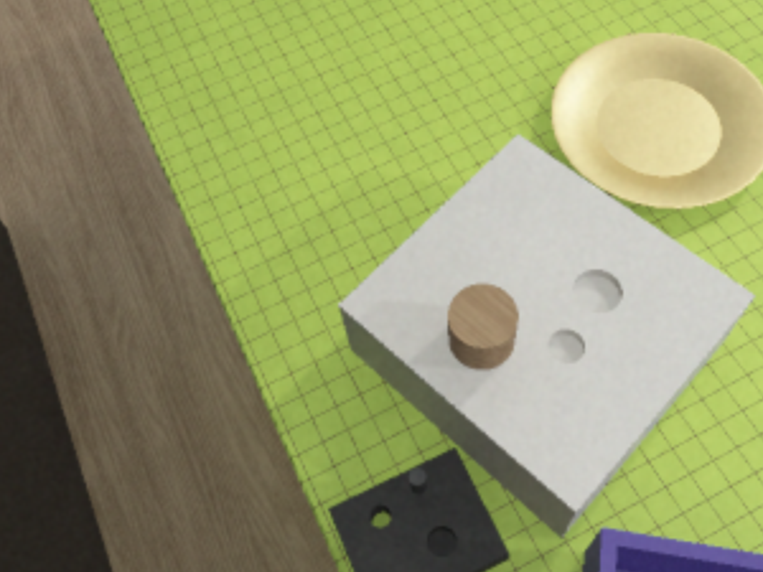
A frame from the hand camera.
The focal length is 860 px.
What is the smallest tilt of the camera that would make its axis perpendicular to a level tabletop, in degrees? 27
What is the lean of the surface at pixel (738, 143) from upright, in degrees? 67
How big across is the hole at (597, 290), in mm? 30
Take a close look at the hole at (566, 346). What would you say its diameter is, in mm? 22
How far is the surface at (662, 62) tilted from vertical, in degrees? 67
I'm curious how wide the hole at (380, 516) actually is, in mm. 13
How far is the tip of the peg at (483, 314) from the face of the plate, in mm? 35
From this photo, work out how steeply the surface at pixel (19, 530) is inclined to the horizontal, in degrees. 90
